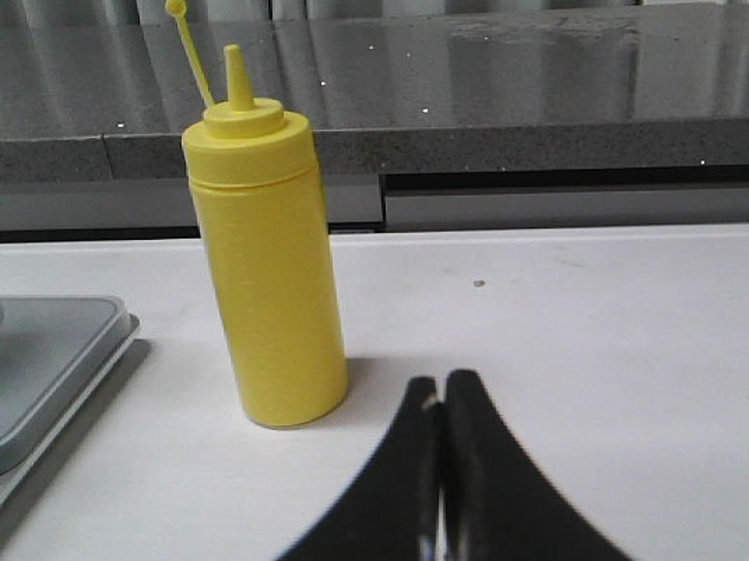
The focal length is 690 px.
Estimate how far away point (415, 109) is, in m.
0.604
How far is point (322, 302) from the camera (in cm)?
36.3
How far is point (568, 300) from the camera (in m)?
0.489
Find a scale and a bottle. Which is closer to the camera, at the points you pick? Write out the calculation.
Scale: at (63, 345), depth ≈ 40.0 cm
Bottle: at (253, 169), depth ≈ 31.6 cm
Compare the depths: 31.6 < 40.0
Closer: bottle
